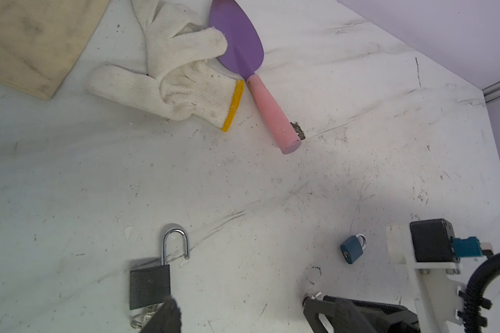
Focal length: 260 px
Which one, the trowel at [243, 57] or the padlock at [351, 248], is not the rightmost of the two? The trowel.
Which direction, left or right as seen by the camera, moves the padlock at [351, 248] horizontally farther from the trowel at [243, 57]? Right.
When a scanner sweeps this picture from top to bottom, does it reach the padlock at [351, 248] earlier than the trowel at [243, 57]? No.
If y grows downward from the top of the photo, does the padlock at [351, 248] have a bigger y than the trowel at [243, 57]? Yes.
